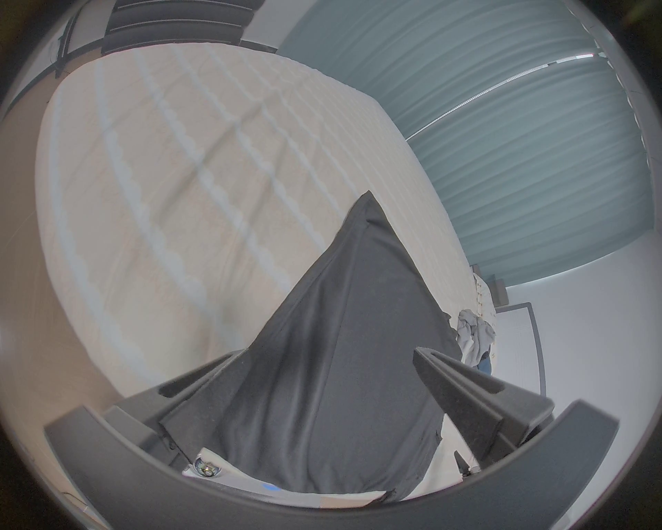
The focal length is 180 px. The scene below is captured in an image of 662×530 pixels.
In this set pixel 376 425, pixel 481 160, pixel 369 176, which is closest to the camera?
pixel 376 425

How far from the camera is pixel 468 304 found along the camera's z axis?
2.613 ft

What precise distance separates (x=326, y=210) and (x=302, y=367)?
0.678 feet

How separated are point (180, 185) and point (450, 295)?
76.4 cm

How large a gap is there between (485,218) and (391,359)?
1.632m

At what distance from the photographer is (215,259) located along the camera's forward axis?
145 mm

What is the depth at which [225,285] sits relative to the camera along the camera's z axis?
0.478ft

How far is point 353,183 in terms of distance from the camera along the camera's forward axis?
1.081ft

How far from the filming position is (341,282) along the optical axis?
22.7 cm

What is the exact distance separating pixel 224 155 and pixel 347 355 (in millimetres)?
283

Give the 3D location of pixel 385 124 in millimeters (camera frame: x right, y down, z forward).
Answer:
(296, -743, 769)

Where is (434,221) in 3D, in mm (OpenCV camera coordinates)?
(461, -191, 708)

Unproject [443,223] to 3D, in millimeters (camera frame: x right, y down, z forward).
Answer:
(612, -222, 850)

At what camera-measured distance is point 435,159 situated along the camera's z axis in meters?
1.178

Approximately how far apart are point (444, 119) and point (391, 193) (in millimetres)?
1239

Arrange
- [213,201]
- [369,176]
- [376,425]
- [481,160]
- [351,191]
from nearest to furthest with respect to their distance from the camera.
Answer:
[213,201], [376,425], [351,191], [369,176], [481,160]

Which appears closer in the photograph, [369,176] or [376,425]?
[376,425]

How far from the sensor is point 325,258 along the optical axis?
225mm

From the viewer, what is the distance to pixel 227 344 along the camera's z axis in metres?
0.133

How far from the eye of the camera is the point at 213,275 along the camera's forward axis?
0.141 meters

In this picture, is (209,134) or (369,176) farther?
(369,176)

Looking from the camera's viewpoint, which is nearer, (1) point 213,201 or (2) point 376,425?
(1) point 213,201

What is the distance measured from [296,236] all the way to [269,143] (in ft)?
0.477
